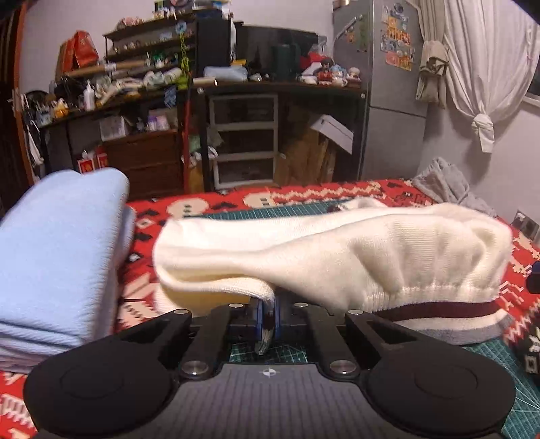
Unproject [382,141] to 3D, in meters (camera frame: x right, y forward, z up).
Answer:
(0.702, 1.388, 0.592)

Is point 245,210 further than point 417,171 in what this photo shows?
No

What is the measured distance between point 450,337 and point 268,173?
1673 millimetres

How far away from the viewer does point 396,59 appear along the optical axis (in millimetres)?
1086

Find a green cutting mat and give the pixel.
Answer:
[297,211]

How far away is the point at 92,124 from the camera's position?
1402mm

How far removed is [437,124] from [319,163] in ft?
2.990

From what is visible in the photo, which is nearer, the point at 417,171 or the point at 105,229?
the point at 105,229

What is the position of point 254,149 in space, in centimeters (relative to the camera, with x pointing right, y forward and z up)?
(-10.5, 164.6, 58.6)

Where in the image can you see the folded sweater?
(338, 260)

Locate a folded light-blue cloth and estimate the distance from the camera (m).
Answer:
(57,257), 0.161 m

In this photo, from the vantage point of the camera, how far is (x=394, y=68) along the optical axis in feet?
3.677

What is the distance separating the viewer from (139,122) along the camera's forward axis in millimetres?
1303

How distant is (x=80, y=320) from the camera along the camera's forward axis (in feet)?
0.427

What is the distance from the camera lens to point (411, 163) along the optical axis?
152.0 cm

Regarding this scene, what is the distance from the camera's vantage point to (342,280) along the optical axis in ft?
0.497

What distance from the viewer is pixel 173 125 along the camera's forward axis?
1.298m

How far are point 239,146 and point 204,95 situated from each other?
0.530 m

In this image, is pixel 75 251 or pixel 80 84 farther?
pixel 80 84

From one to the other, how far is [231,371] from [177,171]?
149.5 centimetres
